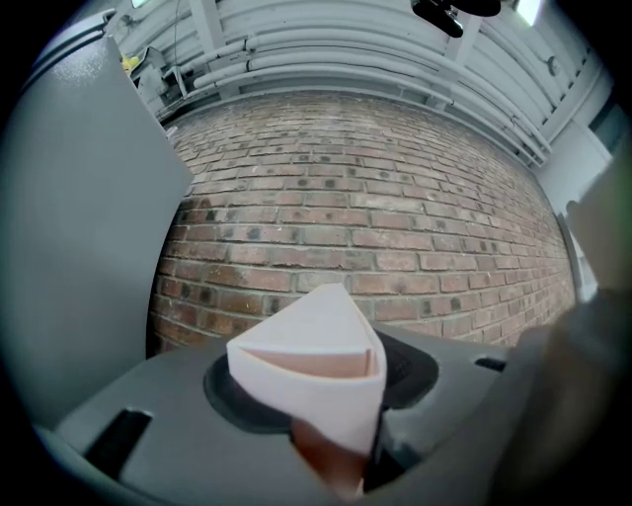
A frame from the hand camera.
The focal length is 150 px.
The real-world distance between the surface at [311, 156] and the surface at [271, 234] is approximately 32 centimeters.
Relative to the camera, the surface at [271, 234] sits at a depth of 37 centimeters.
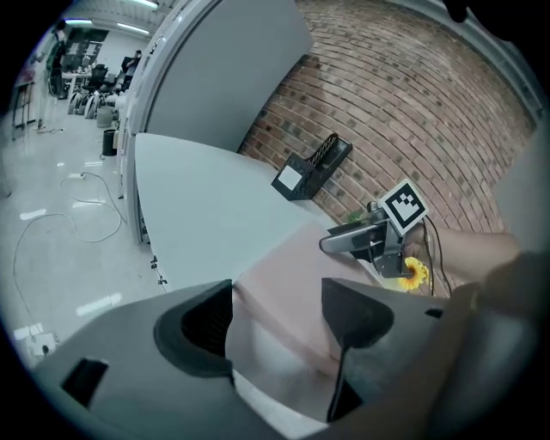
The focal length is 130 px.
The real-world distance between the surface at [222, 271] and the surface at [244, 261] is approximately 3 centimeters.
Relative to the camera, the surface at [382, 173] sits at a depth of 45 centimeters.
